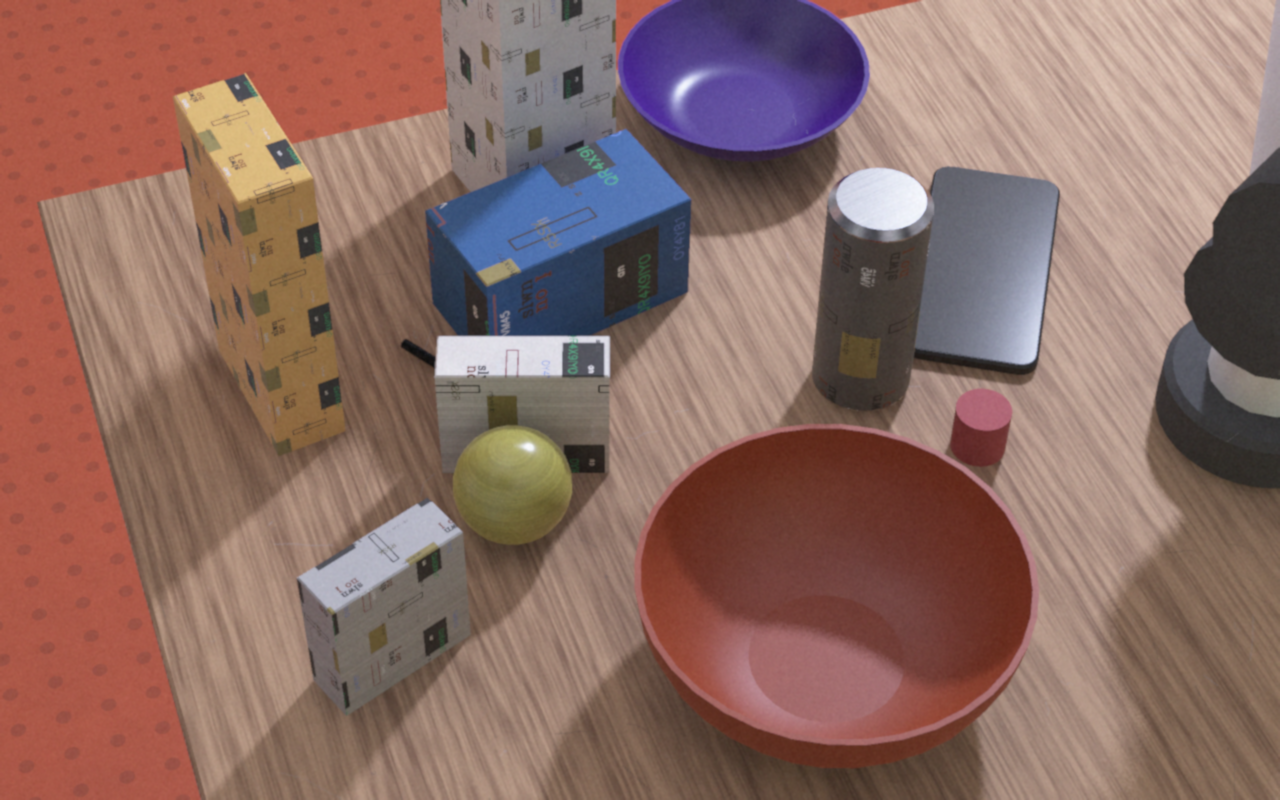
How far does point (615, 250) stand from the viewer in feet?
4.081

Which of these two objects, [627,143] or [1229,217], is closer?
[1229,217]

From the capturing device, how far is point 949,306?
128.8 centimetres

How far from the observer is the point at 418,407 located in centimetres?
124.5

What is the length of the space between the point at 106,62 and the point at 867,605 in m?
1.729

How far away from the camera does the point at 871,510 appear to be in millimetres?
1163

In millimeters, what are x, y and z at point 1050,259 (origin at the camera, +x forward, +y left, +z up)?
(1314, -232, 79)

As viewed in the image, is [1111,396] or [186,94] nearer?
[186,94]

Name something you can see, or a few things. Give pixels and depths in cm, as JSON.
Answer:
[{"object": "cylinder", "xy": [980, 427], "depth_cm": 120.0}, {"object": "can", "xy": [871, 288], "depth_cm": 117.1}]

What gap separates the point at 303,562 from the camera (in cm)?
117.4

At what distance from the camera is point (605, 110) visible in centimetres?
130.3

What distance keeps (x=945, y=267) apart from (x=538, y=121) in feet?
0.794

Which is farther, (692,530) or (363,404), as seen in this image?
(363,404)

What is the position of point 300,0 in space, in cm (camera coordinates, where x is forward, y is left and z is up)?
(272.8, 39.8, 46.8)

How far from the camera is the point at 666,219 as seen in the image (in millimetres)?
1250

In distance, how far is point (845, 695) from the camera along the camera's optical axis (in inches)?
44.01

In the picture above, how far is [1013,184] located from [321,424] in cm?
43.0

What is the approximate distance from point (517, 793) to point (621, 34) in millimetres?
1718
